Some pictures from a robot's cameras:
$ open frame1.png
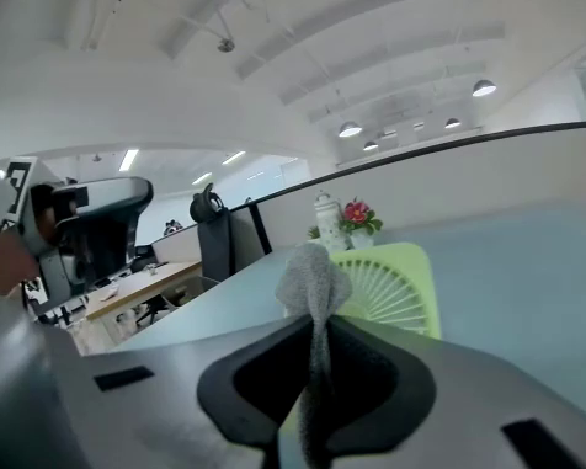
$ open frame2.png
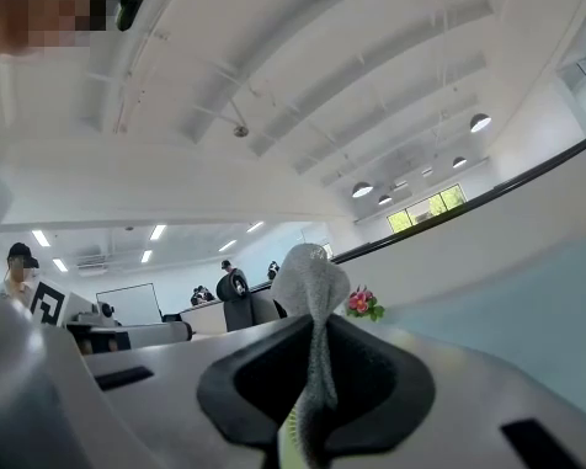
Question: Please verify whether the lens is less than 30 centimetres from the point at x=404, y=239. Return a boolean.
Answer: False

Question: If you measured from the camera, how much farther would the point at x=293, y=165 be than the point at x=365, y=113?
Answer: 121 centimetres.

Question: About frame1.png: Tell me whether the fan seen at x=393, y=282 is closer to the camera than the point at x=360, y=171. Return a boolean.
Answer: True

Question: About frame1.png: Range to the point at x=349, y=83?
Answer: 344 centimetres.

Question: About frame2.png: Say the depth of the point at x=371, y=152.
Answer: 471 centimetres.

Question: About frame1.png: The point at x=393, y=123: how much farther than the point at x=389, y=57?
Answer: 209 centimetres.

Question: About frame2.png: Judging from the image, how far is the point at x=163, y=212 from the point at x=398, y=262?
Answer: 267 centimetres.

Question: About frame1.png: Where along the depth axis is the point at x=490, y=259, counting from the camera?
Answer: 22 centimetres.

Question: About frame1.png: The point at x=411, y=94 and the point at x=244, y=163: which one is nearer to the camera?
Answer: The point at x=411, y=94.

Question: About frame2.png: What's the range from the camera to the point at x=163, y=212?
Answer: 223 centimetres.

